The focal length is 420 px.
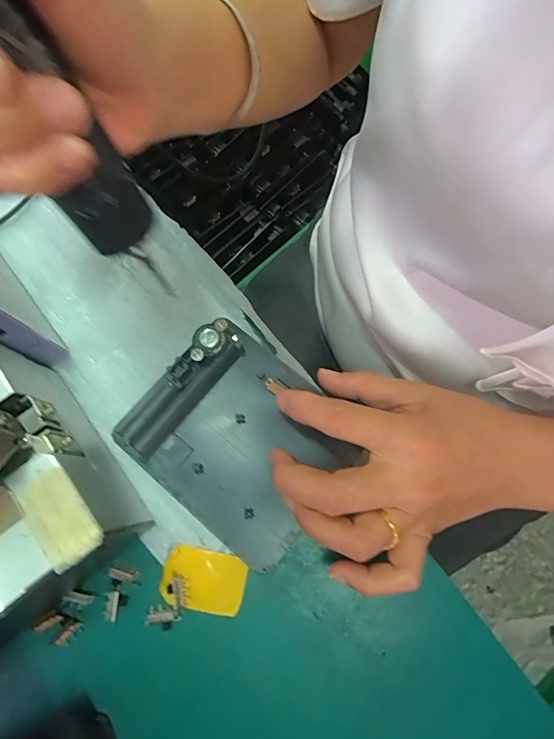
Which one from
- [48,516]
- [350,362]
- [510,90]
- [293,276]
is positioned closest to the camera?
[510,90]

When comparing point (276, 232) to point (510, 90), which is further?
point (276, 232)

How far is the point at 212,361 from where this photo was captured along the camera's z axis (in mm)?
277

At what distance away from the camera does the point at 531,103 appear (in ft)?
0.503

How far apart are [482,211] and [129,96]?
0.161 meters

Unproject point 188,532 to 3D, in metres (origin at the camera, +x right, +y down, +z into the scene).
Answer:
(-0.054, 0.099, 0.256)

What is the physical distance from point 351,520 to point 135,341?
18.5 centimetres

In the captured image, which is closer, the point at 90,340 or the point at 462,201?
the point at 462,201

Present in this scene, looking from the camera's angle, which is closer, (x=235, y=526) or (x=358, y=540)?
(x=358, y=540)

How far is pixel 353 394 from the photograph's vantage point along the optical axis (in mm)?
266

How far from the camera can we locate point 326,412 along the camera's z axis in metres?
0.224

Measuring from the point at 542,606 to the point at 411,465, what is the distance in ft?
3.156

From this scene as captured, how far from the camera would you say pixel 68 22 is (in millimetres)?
138

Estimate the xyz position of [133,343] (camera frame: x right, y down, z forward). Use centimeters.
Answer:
(-10.0, -1.8, 29.2)

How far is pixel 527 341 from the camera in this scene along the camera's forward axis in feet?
0.654

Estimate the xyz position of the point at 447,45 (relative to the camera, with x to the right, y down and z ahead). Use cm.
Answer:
(6.6, -12.6, 16.2)

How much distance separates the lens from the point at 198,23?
20.3 centimetres

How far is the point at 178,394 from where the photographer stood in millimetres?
272

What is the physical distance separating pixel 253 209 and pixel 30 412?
504 millimetres

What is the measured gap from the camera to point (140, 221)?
0.191m

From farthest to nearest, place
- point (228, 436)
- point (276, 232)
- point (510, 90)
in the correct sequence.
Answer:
point (276, 232)
point (228, 436)
point (510, 90)

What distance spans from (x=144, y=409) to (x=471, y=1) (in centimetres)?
25.4

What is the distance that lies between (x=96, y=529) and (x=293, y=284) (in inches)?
13.47
